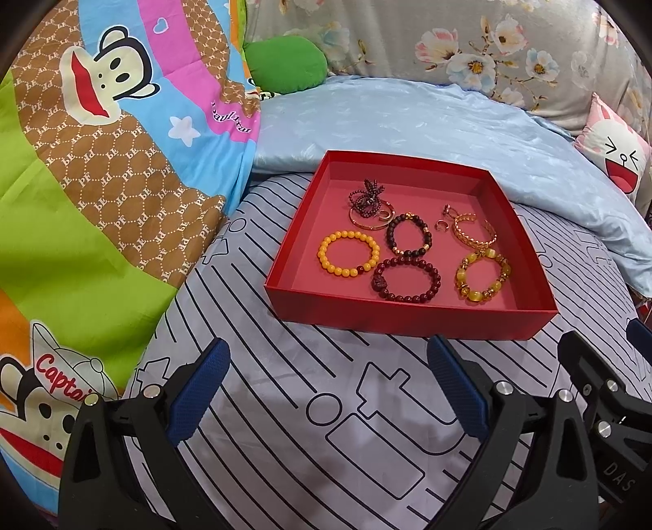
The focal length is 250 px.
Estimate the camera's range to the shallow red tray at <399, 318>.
about 171 millimetres

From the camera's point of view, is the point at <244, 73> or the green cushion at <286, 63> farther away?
the green cushion at <286, 63>

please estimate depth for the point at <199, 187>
about 321 millimetres

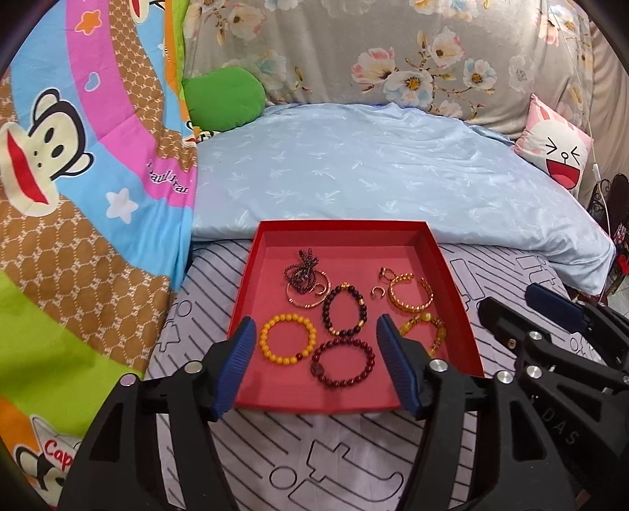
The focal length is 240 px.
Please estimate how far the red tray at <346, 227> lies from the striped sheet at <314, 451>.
about 276 millimetres

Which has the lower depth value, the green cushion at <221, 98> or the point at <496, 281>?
the point at <496, 281>

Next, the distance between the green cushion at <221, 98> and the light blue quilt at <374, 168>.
about 624 millimetres

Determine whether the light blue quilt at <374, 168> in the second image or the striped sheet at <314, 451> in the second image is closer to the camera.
the striped sheet

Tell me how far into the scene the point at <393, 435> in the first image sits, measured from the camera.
about 142 millimetres

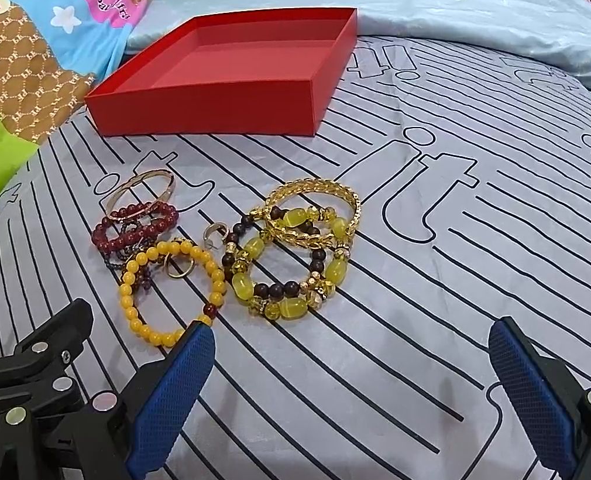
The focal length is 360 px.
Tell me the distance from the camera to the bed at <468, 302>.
about 171 millimetres

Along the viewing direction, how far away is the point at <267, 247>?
about 216 millimetres

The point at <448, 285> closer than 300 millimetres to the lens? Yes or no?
yes

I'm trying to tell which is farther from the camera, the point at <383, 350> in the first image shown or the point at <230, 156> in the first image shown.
the point at <230, 156> in the first image shown

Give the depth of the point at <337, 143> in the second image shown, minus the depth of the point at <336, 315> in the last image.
395 millimetres

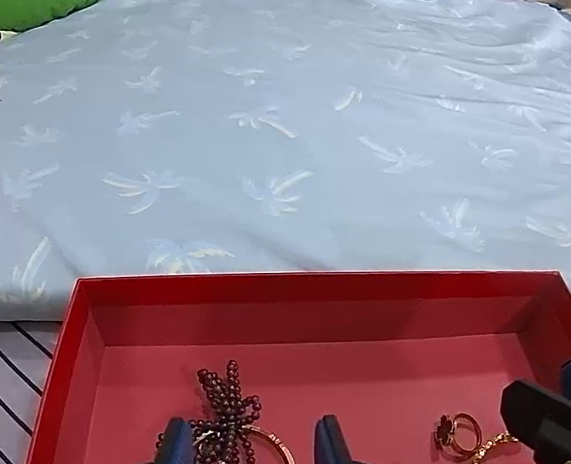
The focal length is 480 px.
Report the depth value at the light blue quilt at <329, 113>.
about 356 millimetres

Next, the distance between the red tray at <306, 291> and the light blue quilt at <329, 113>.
about 188 millimetres

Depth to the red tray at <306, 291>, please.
about 210 millimetres

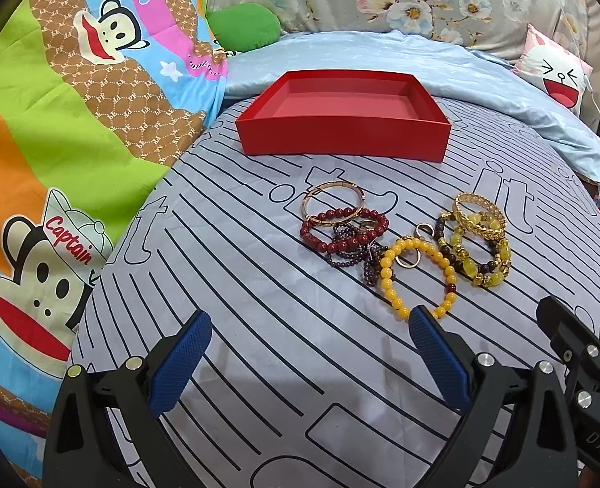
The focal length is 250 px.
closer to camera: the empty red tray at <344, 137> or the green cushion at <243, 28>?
the empty red tray

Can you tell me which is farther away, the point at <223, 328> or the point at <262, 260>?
the point at <262, 260>

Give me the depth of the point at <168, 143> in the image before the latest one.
about 312 millimetres

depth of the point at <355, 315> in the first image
about 179 millimetres

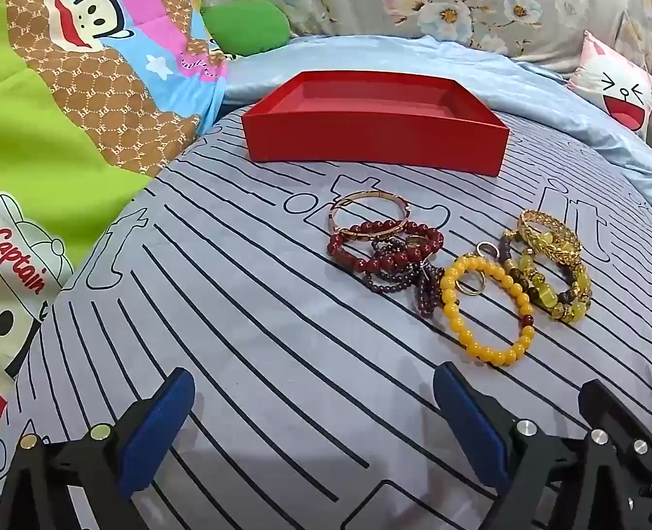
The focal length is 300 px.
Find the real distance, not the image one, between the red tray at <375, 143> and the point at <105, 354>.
about 257 millimetres

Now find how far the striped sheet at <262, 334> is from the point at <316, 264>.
about 54 millimetres

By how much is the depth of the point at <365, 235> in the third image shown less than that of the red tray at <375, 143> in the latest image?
35 millimetres

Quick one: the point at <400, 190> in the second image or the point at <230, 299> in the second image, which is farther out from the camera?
the point at <400, 190> in the second image

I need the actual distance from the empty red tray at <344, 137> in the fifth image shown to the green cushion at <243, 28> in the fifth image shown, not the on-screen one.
about 917 millimetres

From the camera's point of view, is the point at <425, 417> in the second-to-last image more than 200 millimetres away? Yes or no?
no

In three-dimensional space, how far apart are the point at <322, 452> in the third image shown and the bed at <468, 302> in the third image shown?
about 105 millimetres

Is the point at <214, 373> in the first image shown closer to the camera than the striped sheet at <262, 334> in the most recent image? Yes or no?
yes

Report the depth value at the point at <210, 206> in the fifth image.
about 238 millimetres

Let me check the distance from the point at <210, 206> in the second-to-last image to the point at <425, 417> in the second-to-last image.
about 252 millimetres

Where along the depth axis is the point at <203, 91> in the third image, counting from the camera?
about 270 millimetres

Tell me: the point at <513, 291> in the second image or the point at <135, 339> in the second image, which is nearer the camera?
the point at <135, 339> in the second image

